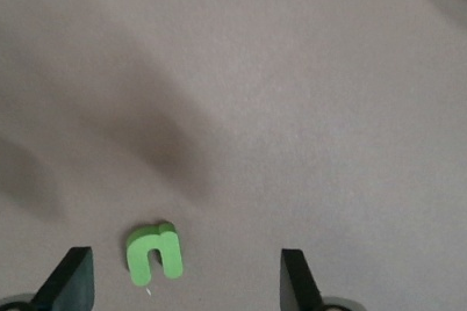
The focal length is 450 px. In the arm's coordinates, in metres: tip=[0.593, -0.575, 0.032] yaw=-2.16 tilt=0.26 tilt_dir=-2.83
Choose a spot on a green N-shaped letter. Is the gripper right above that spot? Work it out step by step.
Green N-shaped letter: pixel (159, 237)
Spot straight below the gripper: (173, 236)
Gap right in the picture ≈ -0.006 m
Gap up in the picture ≈ 0.001 m
Picture right, in the arm's axes = (cos(yaw), sin(yaw)) = (cos(-2.16), sin(-2.16)) = (-0.556, -0.831)
Picture up, in the arm's axes = (-sin(yaw), cos(yaw)) = (0.831, -0.556)
Move = gap right × picture right + gap up × picture up = -0.006 × (-0.556, -0.831) + 0.001 × (0.831, -0.556) = (0.004, 0.004) m
Target = tip + move = (0.593, -0.575) + (0.004, 0.004) = (0.597, -0.571) m
Length of the move = √(0.004² + 0.004²) = 0.006 m
Lined up (within 0.02 m)? 0.006 < 0.02, so yes
